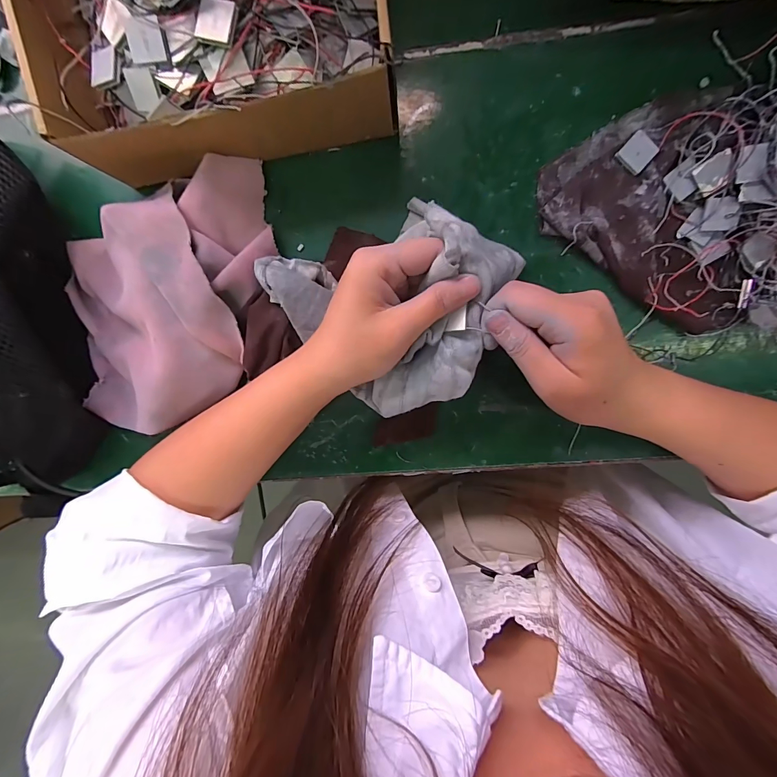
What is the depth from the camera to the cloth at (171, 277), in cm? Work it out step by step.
Opposite edges: (167, 184), (167, 429)
True span across the line of sight ~ 17.5 cm
Span in pixels = 429 - 184 = 245 px
Focal length ~ 360 px
Distance = focal length * true span / span in pixels = 360 * 17.5 / 245 = 25.7 cm
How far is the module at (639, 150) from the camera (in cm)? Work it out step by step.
Opposite edges: (650, 137), (623, 166)
True span across the line of sight ~ 2.6 cm
Span in pixels = sqrt((650 - 623)**2 + (166 - 137)**2) = 40 px
Distance = focal length * true span / span in pixels = 360 * 2.6 / 40 = 23.4 cm
